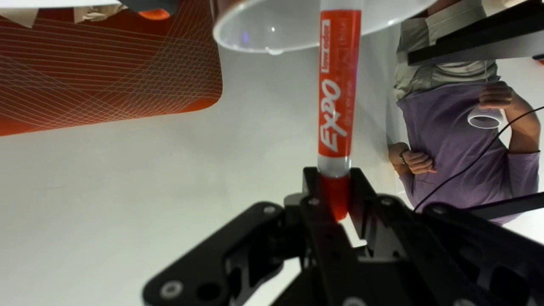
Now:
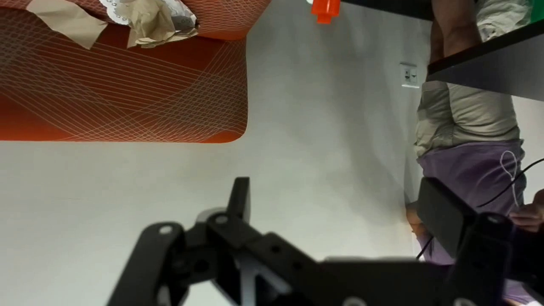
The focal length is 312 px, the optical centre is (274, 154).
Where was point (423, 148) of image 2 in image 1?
[403, 92]
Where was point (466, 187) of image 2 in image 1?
[444, 128]
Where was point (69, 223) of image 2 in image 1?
[56, 211]
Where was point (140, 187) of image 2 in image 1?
[122, 166]
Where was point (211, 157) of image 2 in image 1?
[190, 125]
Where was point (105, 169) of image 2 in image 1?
[82, 153]
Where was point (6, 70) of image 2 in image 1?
out of view
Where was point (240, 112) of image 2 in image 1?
[213, 76]
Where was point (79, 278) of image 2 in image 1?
[80, 260]
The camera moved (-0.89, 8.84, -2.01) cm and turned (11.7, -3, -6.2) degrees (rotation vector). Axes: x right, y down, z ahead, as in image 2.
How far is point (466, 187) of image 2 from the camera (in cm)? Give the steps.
In image 1: (444, 128)
Lens distortion: small
Corrected for the turn = (444, 128) rotated by (-11.7, 3, 6.2) degrees = (466, 212)
Parallax in y = 212 - 187 = 25 px
Pixels from centre = 212 - 154 = 58 px
Depth = (focal length * move down - pixels from centre * move ahead) / parallax = (312 * 8.84 - 58 * (-2.01)) / 25 = (2758.08 - (-116.58)) / 25 = 2874.66 / 25 = 115.0 cm
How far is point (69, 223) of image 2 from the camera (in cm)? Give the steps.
In image 1: (56, 211)
Lens distortion: small
Corrected for the turn = (56, 211) rotated by (-11.7, 3, 6.2) degrees = (61, 253)
Parallax in y = 253 - 223 = 30 px
Pixels from centre = 253 - 154 = 99 px
Depth = (focal length * move down - pixels from centre * move ahead) / parallax = (312 * 8.84 - 99 * (-2.01)) / 30 = (2758.08 - (-198.99)) / 30 = 2957.07 / 30 = 98.6 cm
